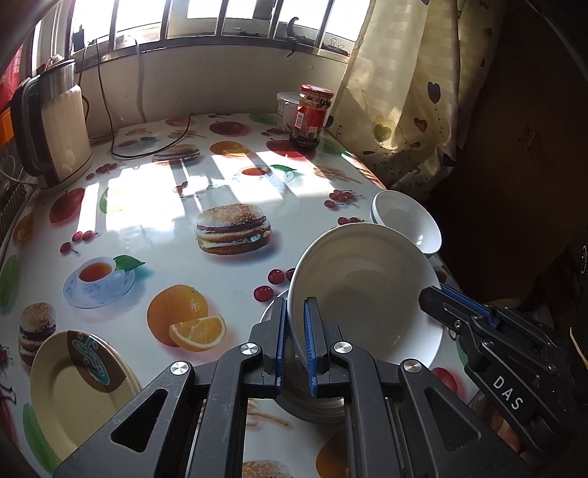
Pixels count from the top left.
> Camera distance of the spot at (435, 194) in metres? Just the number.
0.825
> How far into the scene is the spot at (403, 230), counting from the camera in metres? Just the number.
0.302
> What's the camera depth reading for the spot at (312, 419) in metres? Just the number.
0.129
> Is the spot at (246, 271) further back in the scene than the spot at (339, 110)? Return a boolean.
False
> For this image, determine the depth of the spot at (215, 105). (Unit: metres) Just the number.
0.491
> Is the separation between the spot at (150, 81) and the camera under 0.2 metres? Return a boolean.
False
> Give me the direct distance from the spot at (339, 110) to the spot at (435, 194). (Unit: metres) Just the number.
0.597
